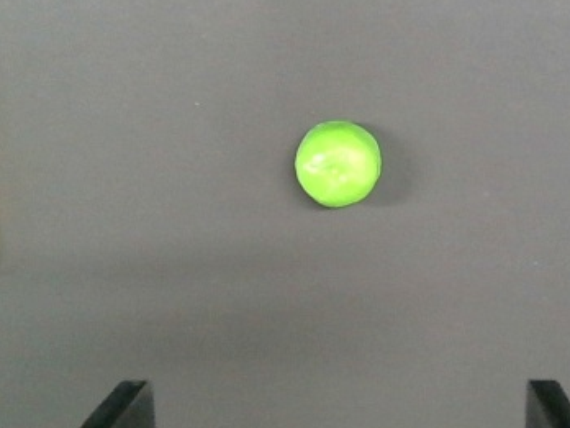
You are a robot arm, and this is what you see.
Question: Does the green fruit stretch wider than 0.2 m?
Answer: nope

